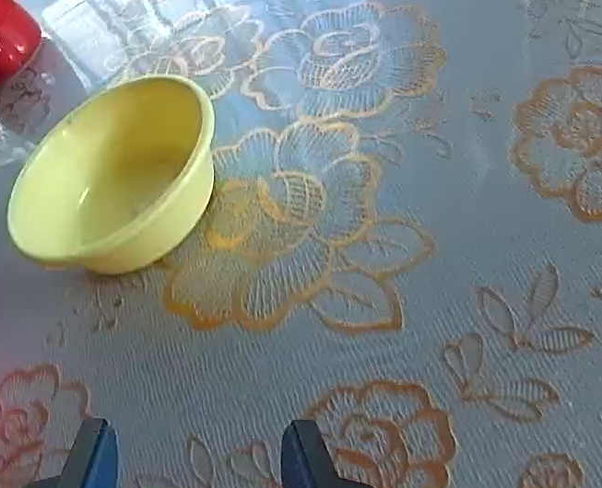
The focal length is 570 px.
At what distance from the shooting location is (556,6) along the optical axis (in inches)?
10.71

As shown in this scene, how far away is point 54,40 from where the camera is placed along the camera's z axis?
0.455 meters

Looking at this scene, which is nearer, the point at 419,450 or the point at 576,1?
the point at 419,450

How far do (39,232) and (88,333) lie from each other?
0.188 feet

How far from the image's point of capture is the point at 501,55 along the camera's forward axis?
264 mm

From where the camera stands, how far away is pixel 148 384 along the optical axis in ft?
0.725

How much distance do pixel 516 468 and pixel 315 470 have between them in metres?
0.098

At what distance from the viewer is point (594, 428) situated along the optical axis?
160 millimetres

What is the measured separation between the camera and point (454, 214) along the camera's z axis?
22.2 centimetres

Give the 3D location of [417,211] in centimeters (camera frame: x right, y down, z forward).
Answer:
(4.8, -1.4, 22.9)

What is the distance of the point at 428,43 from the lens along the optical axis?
0.935ft

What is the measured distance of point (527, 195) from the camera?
21.6 centimetres

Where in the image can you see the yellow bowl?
(113, 187)

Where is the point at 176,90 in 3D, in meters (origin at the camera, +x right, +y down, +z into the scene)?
(-0.059, -0.075, 0.264)

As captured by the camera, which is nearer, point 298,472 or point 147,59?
point 298,472

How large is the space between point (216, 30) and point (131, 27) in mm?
94

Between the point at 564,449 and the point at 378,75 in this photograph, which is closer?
the point at 564,449

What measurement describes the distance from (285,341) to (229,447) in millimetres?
45
